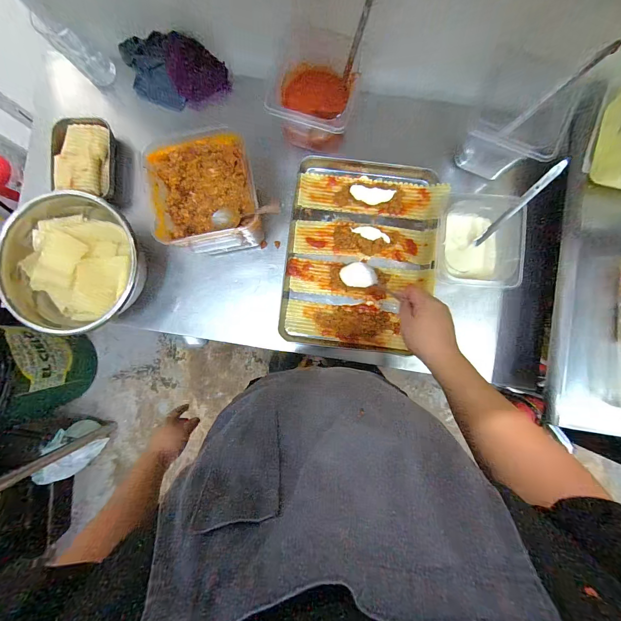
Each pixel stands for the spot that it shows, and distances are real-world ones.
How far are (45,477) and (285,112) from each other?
4.770ft

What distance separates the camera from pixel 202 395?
1373mm

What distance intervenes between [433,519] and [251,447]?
0.523 ft

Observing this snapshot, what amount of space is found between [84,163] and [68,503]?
1.368 meters

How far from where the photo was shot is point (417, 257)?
64.7 centimetres

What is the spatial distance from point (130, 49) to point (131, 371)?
1.188 metres

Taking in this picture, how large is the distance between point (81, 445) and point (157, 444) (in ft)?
3.089

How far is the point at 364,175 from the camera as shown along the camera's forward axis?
2.196 ft

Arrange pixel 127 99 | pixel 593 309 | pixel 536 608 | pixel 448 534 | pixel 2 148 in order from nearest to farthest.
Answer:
pixel 536 608, pixel 448 534, pixel 593 309, pixel 127 99, pixel 2 148

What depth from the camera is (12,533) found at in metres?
1.083

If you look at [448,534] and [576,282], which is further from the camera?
[576,282]

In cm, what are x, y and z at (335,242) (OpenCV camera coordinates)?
(5.4, -14.8, 65.7)

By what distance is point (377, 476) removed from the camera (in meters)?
0.234

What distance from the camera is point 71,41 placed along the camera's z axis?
1.943 feet

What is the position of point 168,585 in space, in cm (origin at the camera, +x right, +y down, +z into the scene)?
(-8.5, 16.5, 18.1)

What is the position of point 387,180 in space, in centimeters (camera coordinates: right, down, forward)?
(16.7, -28.2, 65.7)

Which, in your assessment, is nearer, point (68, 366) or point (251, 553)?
point (251, 553)

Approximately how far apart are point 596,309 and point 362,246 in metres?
0.431

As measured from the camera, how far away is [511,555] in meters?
0.187

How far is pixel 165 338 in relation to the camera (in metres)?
1.371

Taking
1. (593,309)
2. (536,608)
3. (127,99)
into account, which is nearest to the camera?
(536,608)

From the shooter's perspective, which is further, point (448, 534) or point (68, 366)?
point (68, 366)

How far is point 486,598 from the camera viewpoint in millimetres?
166
